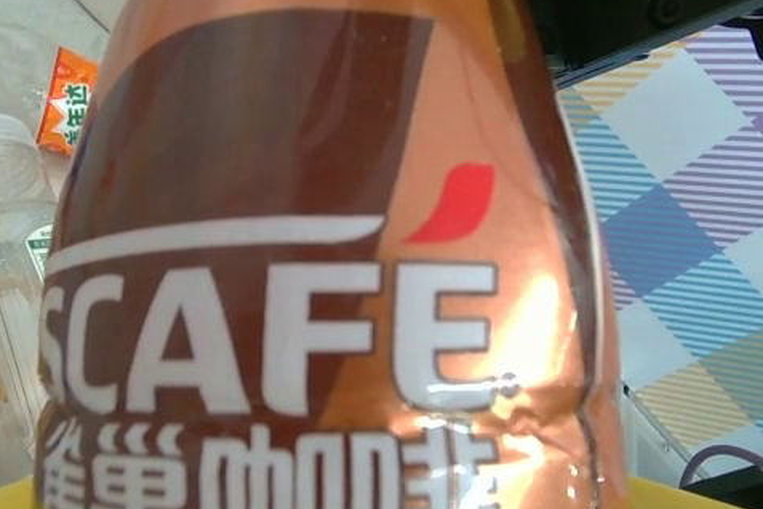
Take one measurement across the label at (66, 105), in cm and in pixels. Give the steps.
Real span ~ 5.3 cm
Endpoints: (56, 150), (79, 55)
Span in the image = sqrt((79 - 56)**2 + (150 - 55)**2) = 98 px
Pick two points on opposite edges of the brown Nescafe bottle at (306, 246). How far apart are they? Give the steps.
Real span ~ 5.2 cm
Endpoints: (53, 246), (599, 246)
Span in the image = 599 - 53 = 546 px
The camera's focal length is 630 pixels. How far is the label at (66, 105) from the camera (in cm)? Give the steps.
Distance from the camera = focal length * real span / span in the image = 630 * 5.3 / 98 = 34.1 cm
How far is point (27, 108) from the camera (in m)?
0.32
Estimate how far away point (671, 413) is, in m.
0.68
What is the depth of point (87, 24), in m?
0.45
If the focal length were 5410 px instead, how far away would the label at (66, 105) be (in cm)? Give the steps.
Distance from the camera = focal length * real span / span in the image = 5410 * 5.3 / 98 = 292.6 cm
